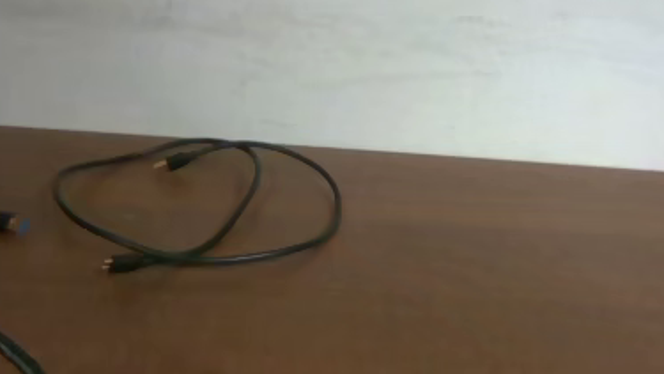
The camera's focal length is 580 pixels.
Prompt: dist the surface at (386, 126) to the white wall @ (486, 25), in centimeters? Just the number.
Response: 14.1

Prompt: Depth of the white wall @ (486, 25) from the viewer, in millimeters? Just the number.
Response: 574

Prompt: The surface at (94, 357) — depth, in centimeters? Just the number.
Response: 33.3

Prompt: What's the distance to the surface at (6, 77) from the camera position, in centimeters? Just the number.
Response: 60.6

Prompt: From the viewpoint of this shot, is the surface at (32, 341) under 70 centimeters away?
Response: yes

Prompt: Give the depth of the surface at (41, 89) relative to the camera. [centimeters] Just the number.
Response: 61.1

